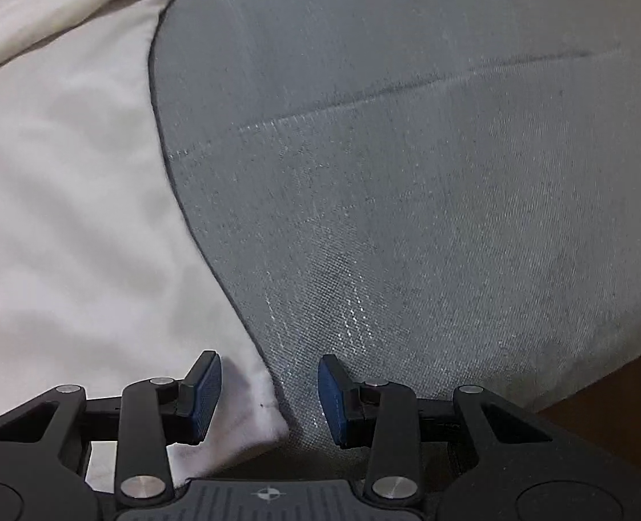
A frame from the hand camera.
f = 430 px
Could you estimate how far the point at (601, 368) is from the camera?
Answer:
Approximately 159 millimetres.
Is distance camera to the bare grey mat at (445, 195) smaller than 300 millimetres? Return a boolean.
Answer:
True
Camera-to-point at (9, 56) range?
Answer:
Approximately 247 millimetres.
